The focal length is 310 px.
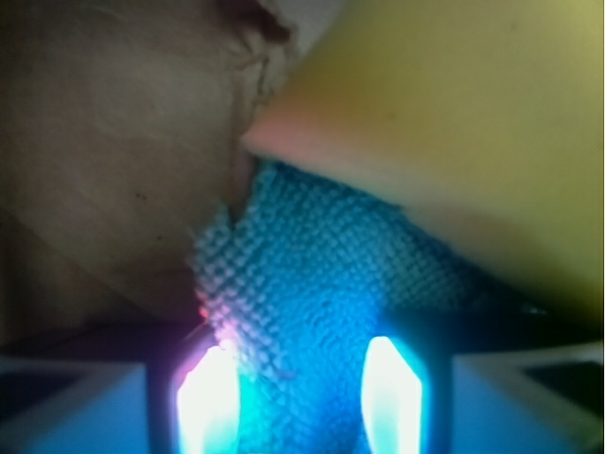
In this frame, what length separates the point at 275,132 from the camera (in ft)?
0.231

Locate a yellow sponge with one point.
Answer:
[454,124]

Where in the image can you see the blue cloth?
(321,294)
